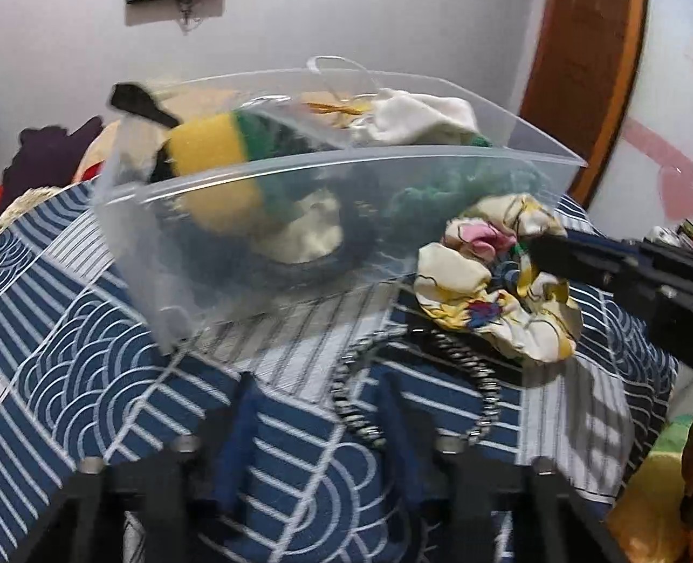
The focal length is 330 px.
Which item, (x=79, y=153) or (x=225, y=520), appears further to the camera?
(x=79, y=153)

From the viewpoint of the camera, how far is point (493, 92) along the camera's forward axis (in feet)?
5.725

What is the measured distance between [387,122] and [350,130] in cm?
2.3

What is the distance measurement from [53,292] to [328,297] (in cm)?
15.7

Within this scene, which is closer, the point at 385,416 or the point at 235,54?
the point at 385,416

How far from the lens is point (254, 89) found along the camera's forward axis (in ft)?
0.648

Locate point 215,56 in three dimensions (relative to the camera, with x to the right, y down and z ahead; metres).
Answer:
(-0.524, -0.959, 1.082)

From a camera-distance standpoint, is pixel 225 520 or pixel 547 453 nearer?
pixel 225 520

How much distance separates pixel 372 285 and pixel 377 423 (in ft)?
0.222

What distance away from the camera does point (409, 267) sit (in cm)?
16.1

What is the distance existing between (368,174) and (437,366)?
0.081 meters

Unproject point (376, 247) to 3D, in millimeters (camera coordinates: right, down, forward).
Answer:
(13, -14, 138)

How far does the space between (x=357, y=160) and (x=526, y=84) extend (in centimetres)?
239.3

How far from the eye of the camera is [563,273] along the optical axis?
114 mm

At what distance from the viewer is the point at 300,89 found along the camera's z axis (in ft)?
0.694

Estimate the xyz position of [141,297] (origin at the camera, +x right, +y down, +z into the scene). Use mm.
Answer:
(-69, 5, 97)

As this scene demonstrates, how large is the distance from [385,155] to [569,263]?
84mm

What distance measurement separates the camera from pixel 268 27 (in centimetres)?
108.2

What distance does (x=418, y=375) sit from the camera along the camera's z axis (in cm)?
12.8

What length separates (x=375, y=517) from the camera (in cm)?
8.8

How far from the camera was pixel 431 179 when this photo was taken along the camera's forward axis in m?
0.120

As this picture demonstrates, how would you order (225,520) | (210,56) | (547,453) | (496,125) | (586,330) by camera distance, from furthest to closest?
(210,56) > (496,125) > (586,330) > (547,453) > (225,520)

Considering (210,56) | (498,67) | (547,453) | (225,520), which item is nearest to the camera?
(225,520)
